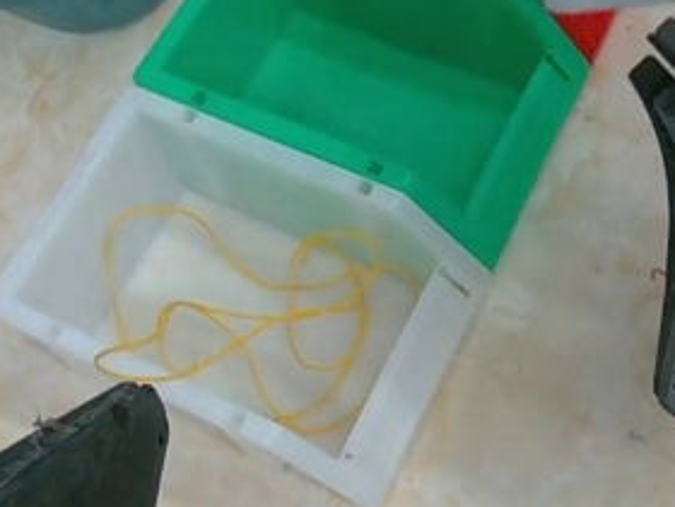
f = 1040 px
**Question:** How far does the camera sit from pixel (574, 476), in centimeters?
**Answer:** 46.0 centimeters

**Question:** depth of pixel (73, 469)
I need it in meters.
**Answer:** 0.120 meters

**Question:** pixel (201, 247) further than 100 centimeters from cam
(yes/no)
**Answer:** No

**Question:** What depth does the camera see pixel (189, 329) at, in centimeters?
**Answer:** 51.7 centimeters

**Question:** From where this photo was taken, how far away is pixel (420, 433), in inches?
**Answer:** 18.9 inches

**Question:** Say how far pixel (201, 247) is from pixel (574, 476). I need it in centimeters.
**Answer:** 21.5 centimeters

